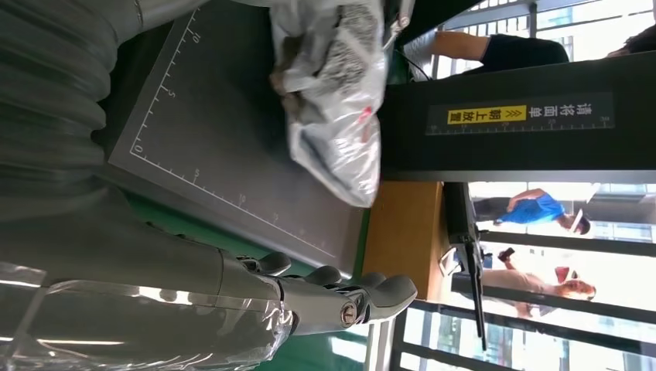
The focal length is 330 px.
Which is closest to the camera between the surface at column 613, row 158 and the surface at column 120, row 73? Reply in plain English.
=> The closer one is the surface at column 120, row 73.
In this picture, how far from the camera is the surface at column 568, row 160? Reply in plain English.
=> About 34.0 cm from the camera.
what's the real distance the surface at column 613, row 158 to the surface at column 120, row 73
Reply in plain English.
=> The distance is about 42.4 cm.
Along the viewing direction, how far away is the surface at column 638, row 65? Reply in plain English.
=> I'd say 33.7 cm.
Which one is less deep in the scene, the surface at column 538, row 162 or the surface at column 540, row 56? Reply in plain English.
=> The surface at column 538, row 162, I think.
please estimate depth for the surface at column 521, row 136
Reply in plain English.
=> 36.5 cm, roughly.
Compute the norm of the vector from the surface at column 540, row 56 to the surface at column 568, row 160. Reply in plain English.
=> It's about 76.5 cm.
